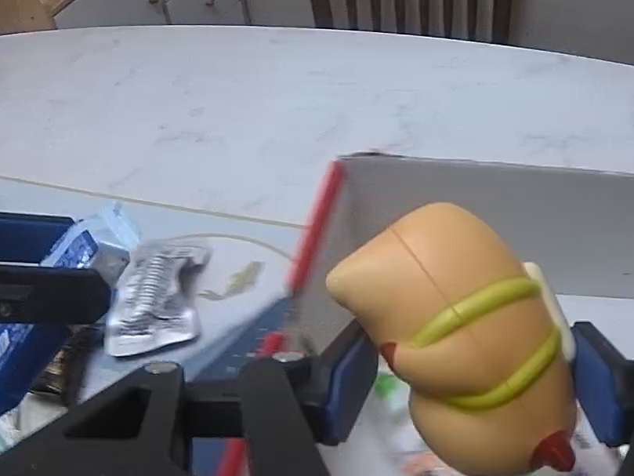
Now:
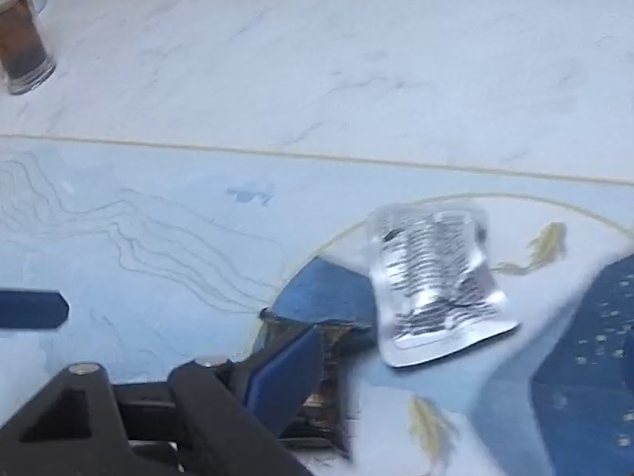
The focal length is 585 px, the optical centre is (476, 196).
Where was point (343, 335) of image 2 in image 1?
[83, 332]
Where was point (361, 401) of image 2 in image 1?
[94, 378]
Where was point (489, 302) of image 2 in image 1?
[182, 317]
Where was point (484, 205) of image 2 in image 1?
[213, 243]
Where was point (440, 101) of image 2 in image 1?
[222, 154]
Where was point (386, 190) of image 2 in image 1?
[157, 228]
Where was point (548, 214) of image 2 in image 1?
[256, 254]
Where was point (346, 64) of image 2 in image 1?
[172, 119]
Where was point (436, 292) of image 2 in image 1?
[145, 308]
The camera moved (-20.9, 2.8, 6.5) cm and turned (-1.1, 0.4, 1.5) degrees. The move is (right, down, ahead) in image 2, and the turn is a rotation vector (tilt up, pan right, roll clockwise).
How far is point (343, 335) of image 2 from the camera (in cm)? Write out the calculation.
In image 1: (83, 332)
Lens distortion: too large to triangulate
Estimated depth ≈ 25.9 cm
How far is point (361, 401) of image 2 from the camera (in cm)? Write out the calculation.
In image 1: (94, 378)
Lens distortion: too large to triangulate
Estimated depth ≈ 26.2 cm
